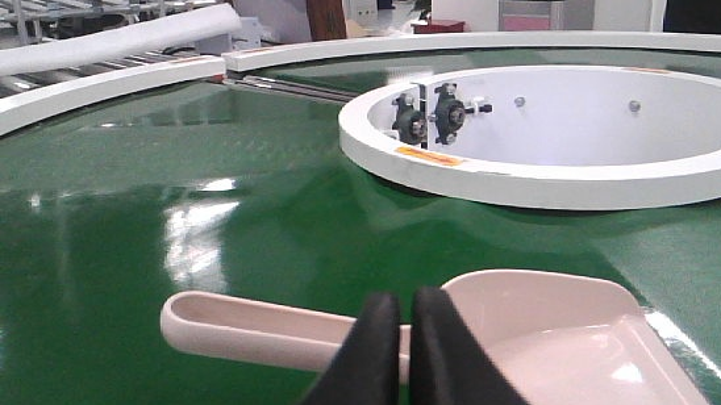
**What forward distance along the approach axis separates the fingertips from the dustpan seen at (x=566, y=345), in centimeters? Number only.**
24.4

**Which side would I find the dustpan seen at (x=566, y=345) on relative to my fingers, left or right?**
right

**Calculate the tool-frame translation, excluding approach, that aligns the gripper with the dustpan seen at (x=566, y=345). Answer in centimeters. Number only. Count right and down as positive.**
[11.0, 18.6]

